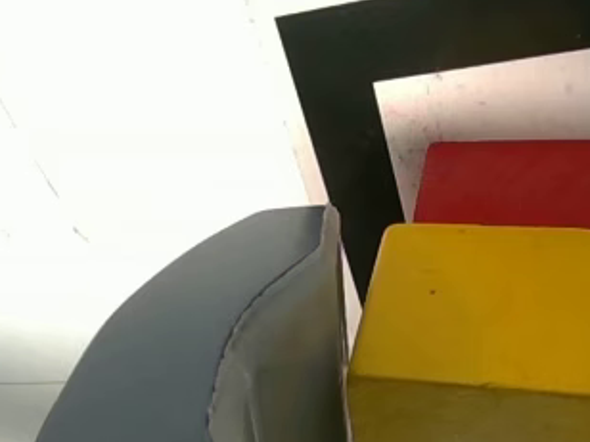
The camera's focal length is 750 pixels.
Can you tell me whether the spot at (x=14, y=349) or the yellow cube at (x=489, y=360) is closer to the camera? Should be the yellow cube at (x=489, y=360).
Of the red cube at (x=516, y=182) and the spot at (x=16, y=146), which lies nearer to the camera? The red cube at (x=516, y=182) is closer.
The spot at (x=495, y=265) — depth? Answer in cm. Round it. Roughly 13 cm from the viewpoint.
